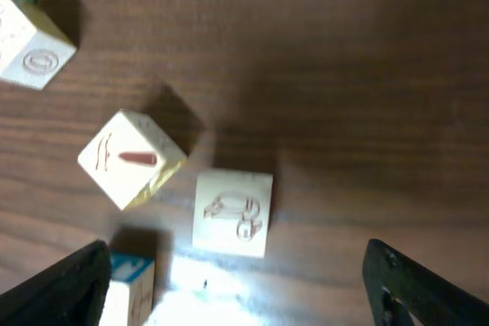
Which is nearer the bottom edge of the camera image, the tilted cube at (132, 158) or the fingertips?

the fingertips

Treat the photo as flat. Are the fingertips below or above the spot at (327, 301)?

above

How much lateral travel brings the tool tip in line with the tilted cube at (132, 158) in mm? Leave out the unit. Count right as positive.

-42

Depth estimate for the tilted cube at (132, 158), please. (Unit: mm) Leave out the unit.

127

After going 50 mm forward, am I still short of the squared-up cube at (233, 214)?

nope

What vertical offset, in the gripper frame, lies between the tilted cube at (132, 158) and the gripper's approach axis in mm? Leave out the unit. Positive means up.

18

